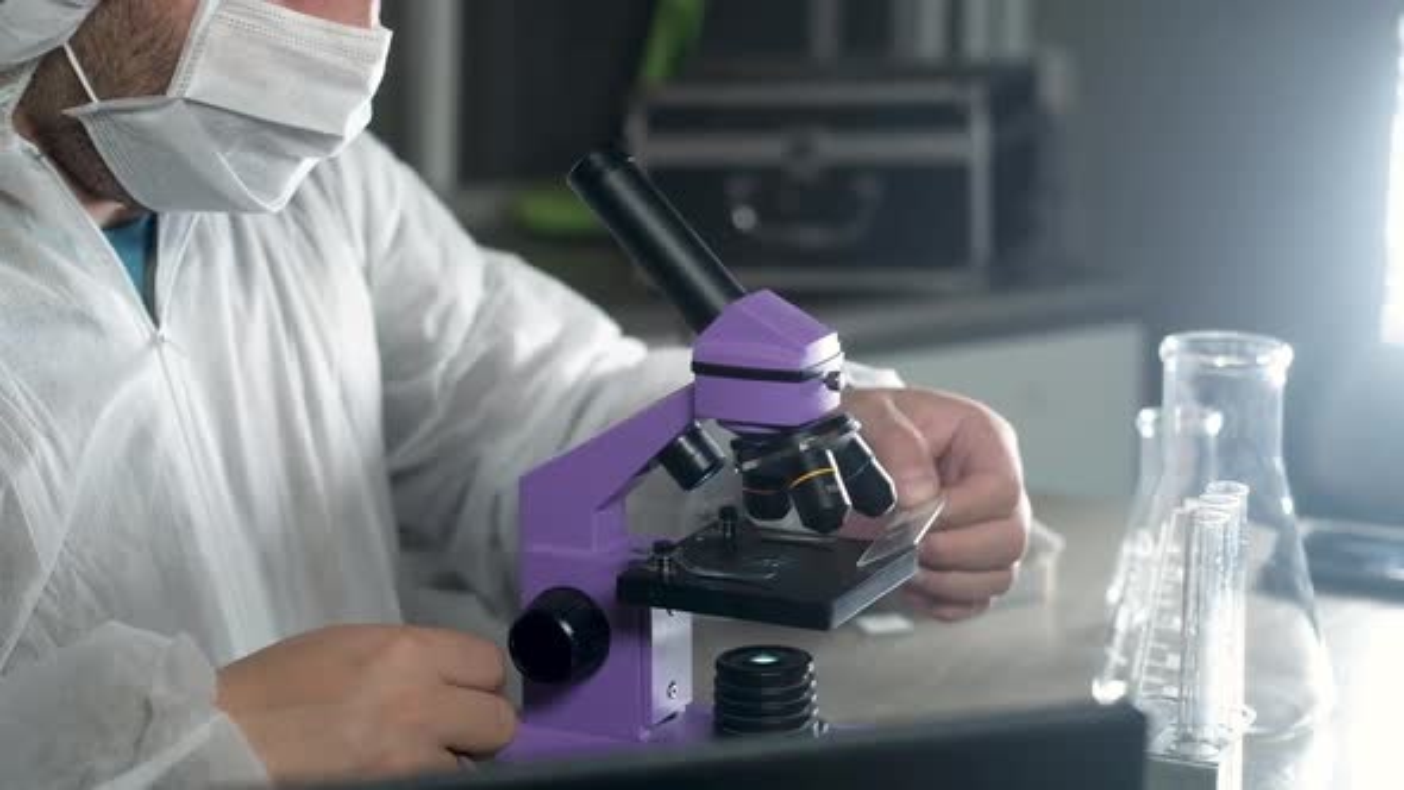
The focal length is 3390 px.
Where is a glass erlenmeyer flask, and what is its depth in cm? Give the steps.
Location: (1271, 517)
Edge pixels: (1219, 331), (1300, 726)
Apparent span = √((1300 - 1219)² + (726 - 331)²) = 403 px
Real span ≈ 20.2 cm
Depth = focal length × real span / apparent span = 3390 × 20.2 / 403 = 169.9 cm
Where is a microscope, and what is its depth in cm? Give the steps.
Location: (722, 565)
Edge pixels: (655, 741), (736, 284)
Apparent span = √((736 - 655)² + (741 - 284)²) = 464 px
Real span ≈ 20.8 cm
Depth = focal length × real span / apparent span = 3390 × 20.8 / 464 = 152.0 cm
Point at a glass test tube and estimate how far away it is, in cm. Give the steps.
Location: (1238, 596)
Edge pixels: (1231, 481), (1238, 726)
Apparent span = √((1238 - 1231)² + (726 - 481)²) = 245 px
Real span ≈ 11.5 cm
Depth = focal length × real span / apparent span = 3390 × 11.5 / 245 = 159.1 cm
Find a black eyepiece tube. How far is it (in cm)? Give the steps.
Location: (655, 236)
Edge pixels: (586, 158), (719, 312)
Apparent span = √((719 - 586)² + (312 - 158)²) = 203 px
Real span ≈ 9.2 cm
Depth = focal length × real span / apparent span = 3390 × 9.2 / 203 = 153.6 cm
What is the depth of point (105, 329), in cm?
173.7
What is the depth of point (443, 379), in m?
2.003
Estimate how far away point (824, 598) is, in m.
1.456
